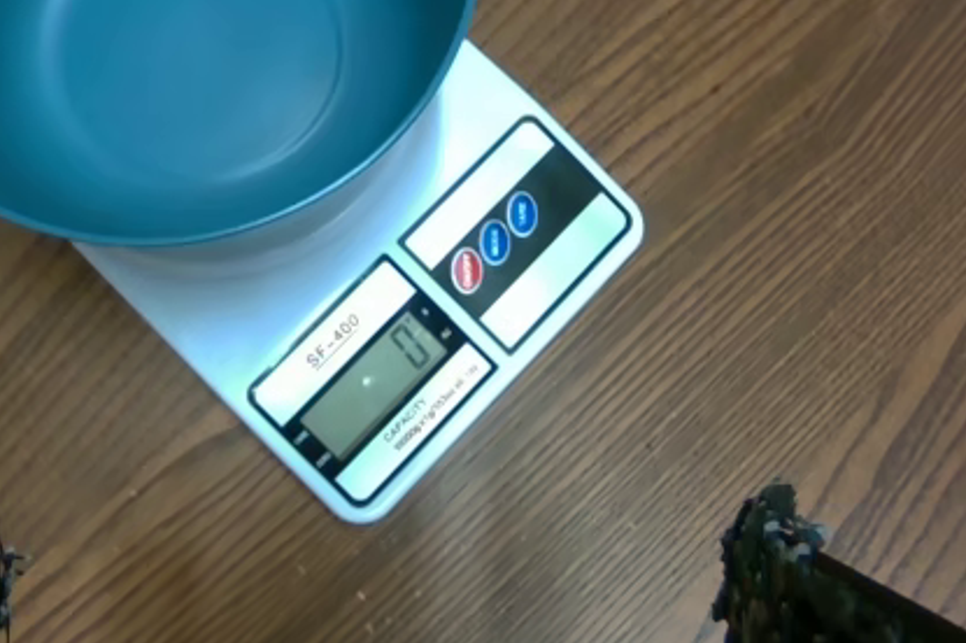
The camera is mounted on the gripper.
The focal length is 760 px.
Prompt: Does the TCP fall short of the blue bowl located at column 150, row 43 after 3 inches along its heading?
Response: Yep

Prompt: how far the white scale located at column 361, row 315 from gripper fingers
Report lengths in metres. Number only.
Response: 0.164

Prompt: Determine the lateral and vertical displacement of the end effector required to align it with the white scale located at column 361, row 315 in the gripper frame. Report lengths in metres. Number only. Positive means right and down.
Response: [-0.004, 0.049]

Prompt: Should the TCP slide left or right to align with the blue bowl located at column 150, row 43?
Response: left

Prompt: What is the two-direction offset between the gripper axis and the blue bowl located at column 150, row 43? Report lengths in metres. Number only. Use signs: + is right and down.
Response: [-0.076, -0.035]

